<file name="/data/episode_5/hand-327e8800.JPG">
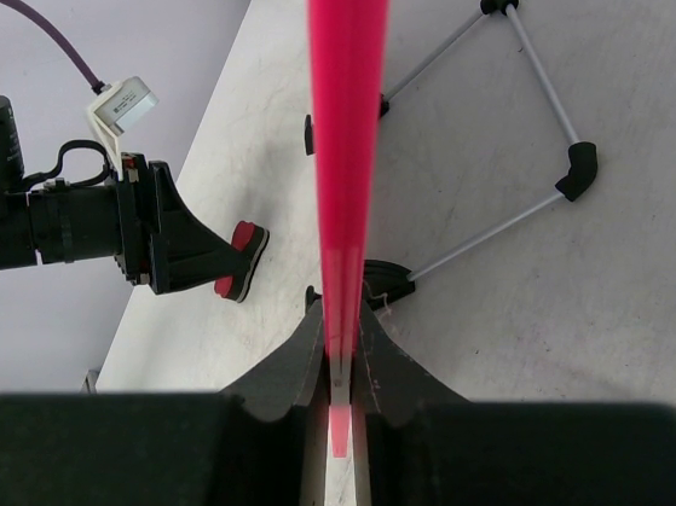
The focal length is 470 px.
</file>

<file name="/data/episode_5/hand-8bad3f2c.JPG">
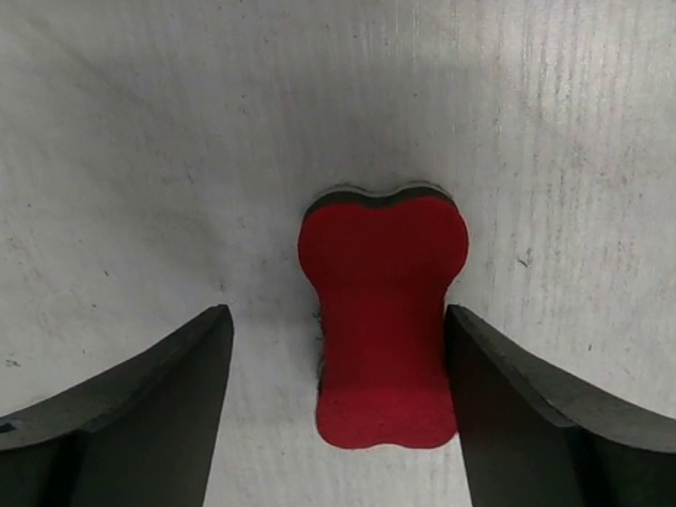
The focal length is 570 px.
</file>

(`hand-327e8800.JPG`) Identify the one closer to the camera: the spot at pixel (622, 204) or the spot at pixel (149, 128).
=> spot at pixel (622, 204)
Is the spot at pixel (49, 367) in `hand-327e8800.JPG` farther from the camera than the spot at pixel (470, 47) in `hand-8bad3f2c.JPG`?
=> yes
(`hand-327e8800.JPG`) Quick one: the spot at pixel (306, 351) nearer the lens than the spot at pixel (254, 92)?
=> yes
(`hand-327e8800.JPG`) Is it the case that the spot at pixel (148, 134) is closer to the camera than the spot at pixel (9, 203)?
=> no
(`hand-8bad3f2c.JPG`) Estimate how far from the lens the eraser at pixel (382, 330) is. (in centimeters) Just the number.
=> 14
